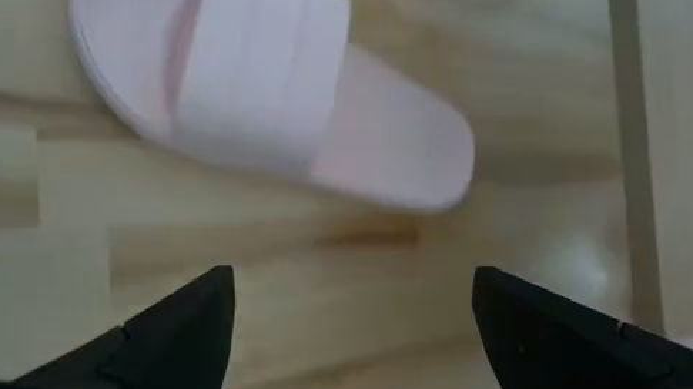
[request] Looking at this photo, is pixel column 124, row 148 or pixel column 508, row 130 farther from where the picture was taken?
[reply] pixel column 508, row 130
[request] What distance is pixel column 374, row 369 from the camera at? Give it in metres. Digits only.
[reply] 0.299
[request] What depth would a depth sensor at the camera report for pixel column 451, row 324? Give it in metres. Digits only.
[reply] 0.339
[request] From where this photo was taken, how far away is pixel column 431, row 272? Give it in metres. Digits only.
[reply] 0.332
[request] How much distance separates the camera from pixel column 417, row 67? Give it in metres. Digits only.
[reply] 0.342
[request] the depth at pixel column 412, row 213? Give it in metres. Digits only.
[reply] 0.327
